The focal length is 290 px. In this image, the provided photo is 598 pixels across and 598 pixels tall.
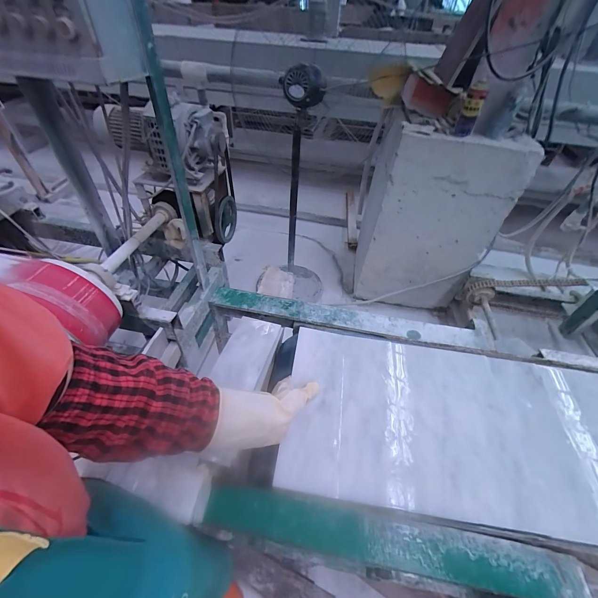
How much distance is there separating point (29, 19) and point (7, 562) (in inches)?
32.18

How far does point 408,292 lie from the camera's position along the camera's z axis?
159.4 centimetres

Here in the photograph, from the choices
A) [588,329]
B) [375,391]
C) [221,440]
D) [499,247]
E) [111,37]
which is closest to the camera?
[221,440]

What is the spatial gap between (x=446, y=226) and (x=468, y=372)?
957 millimetres

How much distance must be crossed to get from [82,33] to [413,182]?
1.107m

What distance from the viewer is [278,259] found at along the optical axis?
82.07 inches

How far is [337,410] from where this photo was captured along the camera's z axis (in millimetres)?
526

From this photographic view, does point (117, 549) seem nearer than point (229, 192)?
Yes

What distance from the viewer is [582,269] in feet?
6.946

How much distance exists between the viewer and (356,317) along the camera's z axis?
28.16 inches

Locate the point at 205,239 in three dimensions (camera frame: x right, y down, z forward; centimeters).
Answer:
(-42.7, -26.8, 130.1)

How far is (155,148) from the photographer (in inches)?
41.17

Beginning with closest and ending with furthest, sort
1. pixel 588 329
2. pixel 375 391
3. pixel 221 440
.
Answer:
1. pixel 221 440
2. pixel 375 391
3. pixel 588 329

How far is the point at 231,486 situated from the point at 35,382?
0.363 meters

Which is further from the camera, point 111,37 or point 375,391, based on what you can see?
point 111,37

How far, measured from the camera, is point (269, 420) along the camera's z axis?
41.6cm

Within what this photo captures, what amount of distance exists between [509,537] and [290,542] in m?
0.328

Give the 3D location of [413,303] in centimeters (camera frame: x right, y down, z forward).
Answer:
(67.2, 2.6, 168.1)

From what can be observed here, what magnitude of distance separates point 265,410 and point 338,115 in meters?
2.164

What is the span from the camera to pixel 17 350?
0.184 metres

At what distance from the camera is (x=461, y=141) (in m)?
1.090

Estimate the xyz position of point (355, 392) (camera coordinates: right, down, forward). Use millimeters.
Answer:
(107, 179, 546)

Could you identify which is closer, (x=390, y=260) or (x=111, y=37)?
(x=111, y=37)
